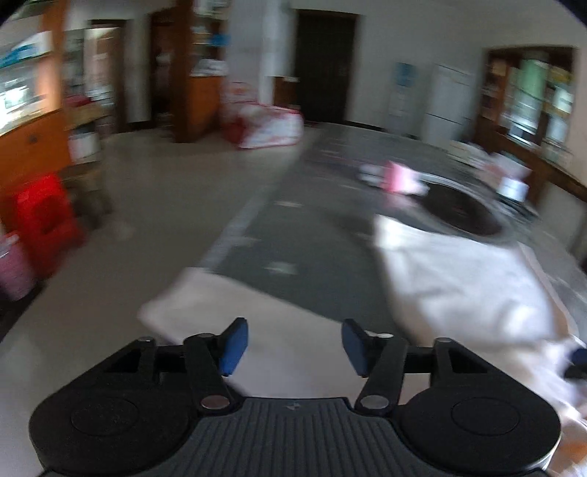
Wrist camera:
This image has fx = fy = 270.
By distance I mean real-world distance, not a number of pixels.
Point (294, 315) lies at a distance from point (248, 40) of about 3.90 m.
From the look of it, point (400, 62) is 3.17 m from the camera.
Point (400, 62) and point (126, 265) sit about 4.41 m from each other.
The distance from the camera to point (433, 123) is 3.27 m.
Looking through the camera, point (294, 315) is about 0.23 m away.
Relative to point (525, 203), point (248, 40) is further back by 2.14 m.
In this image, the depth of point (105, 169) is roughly 2.30 m.
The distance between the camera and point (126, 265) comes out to 1.25 m.
